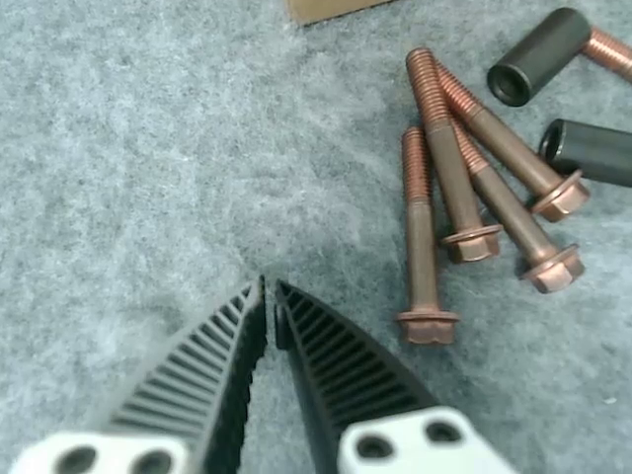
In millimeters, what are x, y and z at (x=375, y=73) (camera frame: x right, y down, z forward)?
(22, -62, 167)

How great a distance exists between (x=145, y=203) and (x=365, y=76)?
0.093 meters

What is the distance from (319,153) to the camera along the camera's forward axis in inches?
6.32

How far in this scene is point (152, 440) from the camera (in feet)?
0.236

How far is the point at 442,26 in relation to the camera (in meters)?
0.169

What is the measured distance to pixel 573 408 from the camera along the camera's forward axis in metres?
0.138

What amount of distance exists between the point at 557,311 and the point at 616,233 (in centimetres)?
3.3

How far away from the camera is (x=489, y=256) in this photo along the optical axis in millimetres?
136

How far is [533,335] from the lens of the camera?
0.142m

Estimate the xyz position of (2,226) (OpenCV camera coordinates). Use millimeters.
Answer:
(-112, -5, 159)

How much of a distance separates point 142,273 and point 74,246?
0.027 metres

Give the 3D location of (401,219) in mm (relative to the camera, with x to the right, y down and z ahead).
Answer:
(30, -7, 154)

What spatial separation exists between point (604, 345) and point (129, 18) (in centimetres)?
20.7

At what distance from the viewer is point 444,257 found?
0.489 feet

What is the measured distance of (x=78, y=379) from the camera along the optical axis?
14.6cm

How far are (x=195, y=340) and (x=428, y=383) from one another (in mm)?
78

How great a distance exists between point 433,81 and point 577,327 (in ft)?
0.301

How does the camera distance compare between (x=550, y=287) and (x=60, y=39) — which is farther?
(x=60, y=39)

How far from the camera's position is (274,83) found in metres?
0.167
